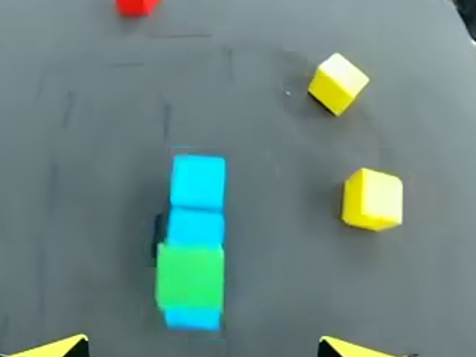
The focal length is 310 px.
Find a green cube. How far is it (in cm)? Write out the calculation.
Pixel: (190, 280)
Edges: (157, 276), (223, 276)
Size in the image = 223 − 157 = 66 px
Actual size ≈ 3.1 cm
Depth = focal length × actual size ÷ size in the image = 310 × 3.1 ÷ 66 = 14.6 cm
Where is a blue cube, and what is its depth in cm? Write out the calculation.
Pixel: (199, 175)
Edges: (171, 180), (225, 184)
Size in the image = √((225 − 171)² + (184 − 180)²) = 54 px
Actual size ≈ 3.2 cm
Depth = focal length × actual size ÷ size in the image = 310 × 3.2 ÷ 54 = 18.4 cm
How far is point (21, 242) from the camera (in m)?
0.209
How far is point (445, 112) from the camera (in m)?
0.225
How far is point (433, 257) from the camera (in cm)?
19.9
